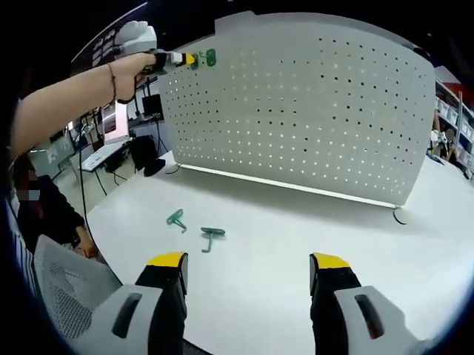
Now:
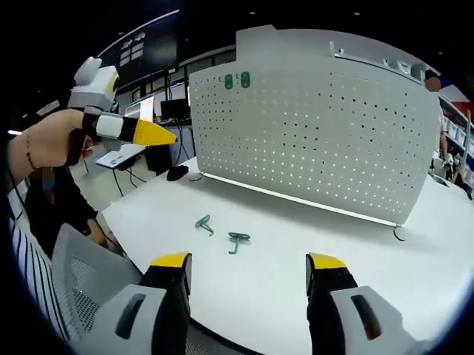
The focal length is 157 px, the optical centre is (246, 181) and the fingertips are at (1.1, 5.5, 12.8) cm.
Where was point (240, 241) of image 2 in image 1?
[215, 237]
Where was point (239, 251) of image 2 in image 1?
[213, 248]
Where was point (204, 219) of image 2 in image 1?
[177, 214]
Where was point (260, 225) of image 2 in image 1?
[236, 216]
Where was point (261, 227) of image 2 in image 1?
[239, 218]
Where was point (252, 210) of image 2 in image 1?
[228, 200]
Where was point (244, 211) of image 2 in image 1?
[220, 202]
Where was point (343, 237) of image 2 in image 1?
[335, 224]
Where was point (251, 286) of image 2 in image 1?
[227, 290]
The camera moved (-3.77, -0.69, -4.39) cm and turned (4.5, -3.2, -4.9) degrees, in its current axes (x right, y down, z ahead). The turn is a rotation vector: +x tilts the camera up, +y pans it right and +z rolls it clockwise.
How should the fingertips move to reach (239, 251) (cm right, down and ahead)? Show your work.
Match in image 1: (213, 248)
Lens distortion: too large to triangulate
Depth ≈ 28.4 cm
Right of the camera ≈ -1.3 cm
Down from the camera ≈ 13.5 cm
Offset = (right, down, depth) − fingertips = (-1.3, 13.5, 28.4) − (1.1, 5.5, 12.8) = (-2.4, 8.0, 15.6) cm
Would closing now pinch that exact spot? no
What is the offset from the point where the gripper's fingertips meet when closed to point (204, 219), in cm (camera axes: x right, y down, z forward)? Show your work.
Match in image 1: (177, 214)
Lens distortion: too large to triangulate
Depth ≈ 34.2 cm
Right of the camera ≈ -9.5 cm
Down from the camera ≈ 8.6 cm
Offset = (right, down, depth) − fingertips = (-9.5, 8.6, 34.2) − (1.1, 5.5, 12.8) = (-10.6, 3.1, 21.4) cm
Would closing now pinch that exact spot? no
